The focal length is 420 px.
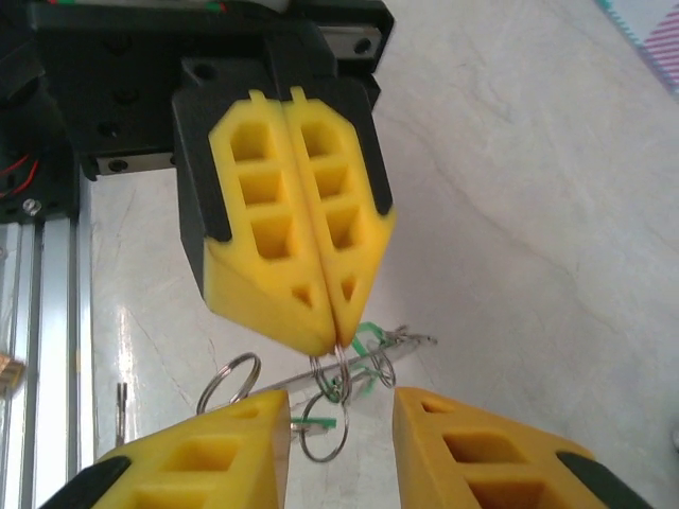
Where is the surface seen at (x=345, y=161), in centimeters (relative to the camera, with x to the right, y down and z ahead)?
(0.3, -2.4, 10.8)

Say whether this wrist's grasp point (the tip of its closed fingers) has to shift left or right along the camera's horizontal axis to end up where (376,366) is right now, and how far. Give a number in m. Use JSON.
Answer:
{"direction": "right", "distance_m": 0.033}

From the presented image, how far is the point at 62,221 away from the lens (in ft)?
1.262

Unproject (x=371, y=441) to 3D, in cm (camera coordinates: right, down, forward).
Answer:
(2.9, 14.5, 32.4)

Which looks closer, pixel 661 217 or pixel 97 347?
pixel 97 347

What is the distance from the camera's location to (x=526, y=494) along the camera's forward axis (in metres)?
0.059

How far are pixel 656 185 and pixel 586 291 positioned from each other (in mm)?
179

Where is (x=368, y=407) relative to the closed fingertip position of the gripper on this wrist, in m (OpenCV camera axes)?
(0.026, 0.087, 0.242)

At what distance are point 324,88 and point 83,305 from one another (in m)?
0.331

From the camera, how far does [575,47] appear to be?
1.854 feet

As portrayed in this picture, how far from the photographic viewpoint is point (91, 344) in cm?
33.8

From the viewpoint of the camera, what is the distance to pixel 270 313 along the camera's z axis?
100mm

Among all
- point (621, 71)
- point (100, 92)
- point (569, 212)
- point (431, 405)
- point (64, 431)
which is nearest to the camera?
point (431, 405)

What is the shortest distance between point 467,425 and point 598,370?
0.367 m

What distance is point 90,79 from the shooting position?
102 mm

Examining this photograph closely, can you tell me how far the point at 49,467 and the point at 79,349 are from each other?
0.279 ft

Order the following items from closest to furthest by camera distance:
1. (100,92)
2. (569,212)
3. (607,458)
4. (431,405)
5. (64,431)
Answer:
1. (431,405)
2. (100,92)
3. (64,431)
4. (607,458)
5. (569,212)

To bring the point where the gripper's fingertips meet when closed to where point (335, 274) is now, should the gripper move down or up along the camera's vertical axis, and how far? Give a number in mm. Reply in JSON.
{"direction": "up", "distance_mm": 31}

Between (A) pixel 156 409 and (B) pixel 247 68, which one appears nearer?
(B) pixel 247 68

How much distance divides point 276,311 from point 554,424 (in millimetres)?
336

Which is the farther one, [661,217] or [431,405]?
[661,217]

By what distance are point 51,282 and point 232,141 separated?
34.4 cm

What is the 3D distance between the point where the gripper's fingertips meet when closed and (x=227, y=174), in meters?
0.060

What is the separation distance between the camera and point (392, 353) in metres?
0.356

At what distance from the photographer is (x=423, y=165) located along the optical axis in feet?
1.474

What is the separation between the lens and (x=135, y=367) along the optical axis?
1.092 feet

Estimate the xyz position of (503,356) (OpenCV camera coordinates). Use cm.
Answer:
(14.8, 8.8, 36.3)
